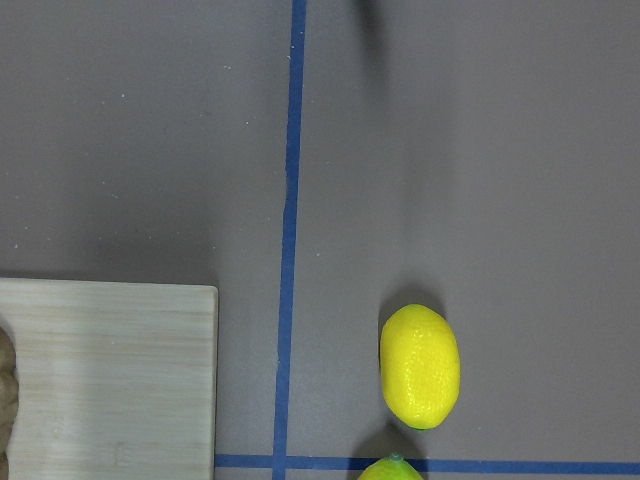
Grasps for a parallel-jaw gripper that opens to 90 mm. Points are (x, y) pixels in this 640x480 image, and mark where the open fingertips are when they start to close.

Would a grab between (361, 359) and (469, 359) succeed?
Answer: Yes

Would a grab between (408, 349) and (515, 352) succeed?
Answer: No

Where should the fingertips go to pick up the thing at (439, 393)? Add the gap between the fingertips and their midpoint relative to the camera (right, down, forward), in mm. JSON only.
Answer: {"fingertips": [[365, 362], [466, 359]], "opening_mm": 74, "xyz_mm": [69, 89, 335]}

